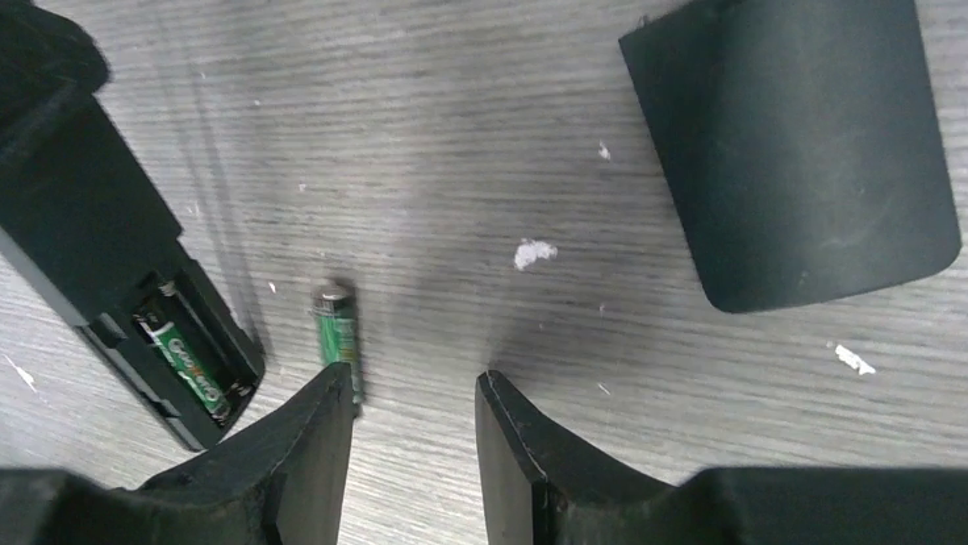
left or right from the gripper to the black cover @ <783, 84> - Right
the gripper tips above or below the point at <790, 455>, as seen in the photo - Above
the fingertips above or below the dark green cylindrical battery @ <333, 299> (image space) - Below
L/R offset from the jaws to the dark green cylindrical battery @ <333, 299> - Left: 2.3 centimeters
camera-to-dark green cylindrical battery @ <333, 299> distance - 16.0 centimeters
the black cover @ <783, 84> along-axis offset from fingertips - 0.6 centimeters
